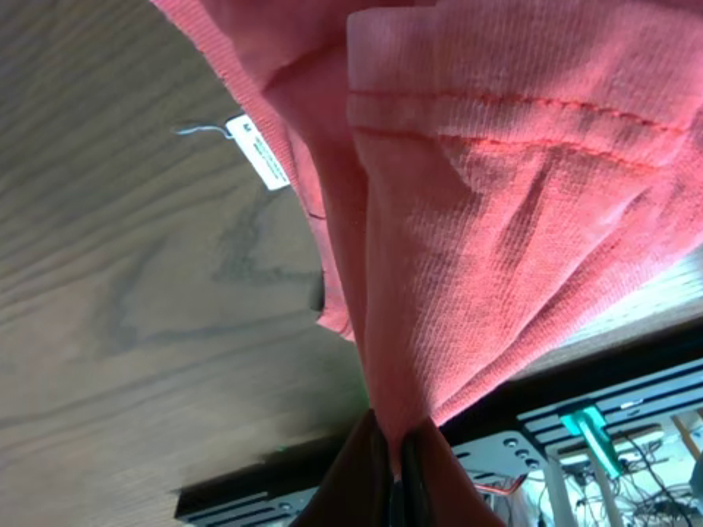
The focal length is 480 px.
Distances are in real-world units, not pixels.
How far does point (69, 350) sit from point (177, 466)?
0.520ft

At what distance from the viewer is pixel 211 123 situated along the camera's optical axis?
0.17 meters

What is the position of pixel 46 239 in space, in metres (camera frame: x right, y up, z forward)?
(-0.131, 0.010, 0.217)

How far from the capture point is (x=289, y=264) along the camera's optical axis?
224 mm

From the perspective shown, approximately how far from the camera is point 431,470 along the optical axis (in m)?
0.07

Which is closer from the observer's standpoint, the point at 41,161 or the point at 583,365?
the point at 41,161

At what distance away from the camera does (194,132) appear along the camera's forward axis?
177mm

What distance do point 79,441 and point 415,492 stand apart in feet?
1.21

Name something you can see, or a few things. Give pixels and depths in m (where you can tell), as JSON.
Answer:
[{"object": "small white neck tag", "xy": [258, 151], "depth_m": 0.182}, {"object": "coral-red knitted cotton T-shirt", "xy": [539, 191]}]

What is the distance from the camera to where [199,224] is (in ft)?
0.68

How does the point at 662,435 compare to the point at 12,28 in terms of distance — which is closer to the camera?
the point at 12,28

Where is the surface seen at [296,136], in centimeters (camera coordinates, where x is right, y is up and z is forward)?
(-1.9, 4.4, 16.9)

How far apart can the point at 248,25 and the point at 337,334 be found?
0.16 m

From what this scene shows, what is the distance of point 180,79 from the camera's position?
16.3 cm

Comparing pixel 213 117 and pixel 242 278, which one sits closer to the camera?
pixel 213 117

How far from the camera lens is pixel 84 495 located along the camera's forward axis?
0.43 metres

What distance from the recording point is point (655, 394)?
260 millimetres

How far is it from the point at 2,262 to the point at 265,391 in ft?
0.50
